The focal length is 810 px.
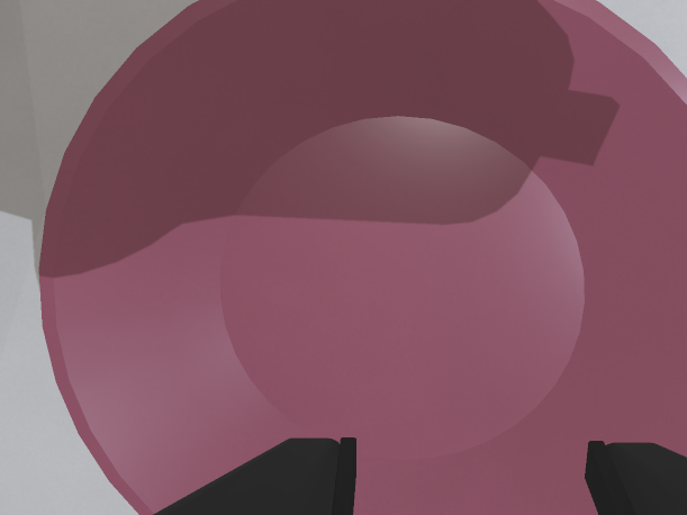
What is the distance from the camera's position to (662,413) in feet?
0.54

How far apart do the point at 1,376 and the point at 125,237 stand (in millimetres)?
59

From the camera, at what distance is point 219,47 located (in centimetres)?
15.1

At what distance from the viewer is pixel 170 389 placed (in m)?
0.18

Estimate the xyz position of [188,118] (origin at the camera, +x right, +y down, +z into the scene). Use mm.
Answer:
(-30, -27, 160)

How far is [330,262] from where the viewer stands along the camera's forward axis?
17.7 cm

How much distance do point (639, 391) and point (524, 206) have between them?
0.05 meters

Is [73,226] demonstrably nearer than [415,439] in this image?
Yes

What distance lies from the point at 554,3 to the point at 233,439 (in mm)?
117

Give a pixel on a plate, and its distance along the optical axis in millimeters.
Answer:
[401,250], 174 millimeters

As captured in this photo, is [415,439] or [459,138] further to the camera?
[415,439]

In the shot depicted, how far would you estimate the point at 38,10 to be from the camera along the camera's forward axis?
173mm

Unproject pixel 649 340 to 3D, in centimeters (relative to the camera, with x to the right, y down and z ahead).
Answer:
(6.4, 1.7, 16.6)

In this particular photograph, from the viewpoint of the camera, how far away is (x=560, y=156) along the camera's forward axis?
16.0 cm

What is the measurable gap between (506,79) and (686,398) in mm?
75

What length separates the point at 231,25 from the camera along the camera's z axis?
14.8 cm

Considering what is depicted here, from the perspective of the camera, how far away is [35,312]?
0.640 feet
